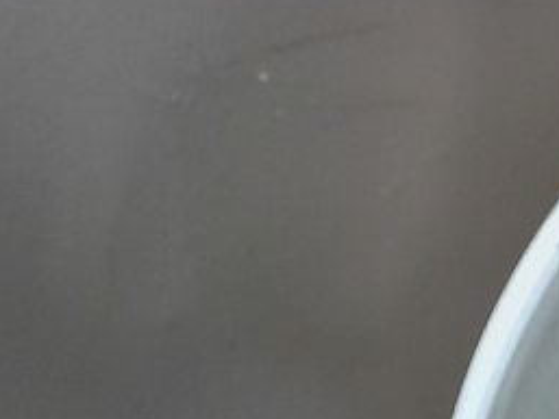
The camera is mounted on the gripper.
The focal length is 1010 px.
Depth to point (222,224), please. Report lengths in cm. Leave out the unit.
18.9

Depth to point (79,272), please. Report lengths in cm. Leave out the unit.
18.9

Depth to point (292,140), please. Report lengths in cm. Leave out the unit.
18.7

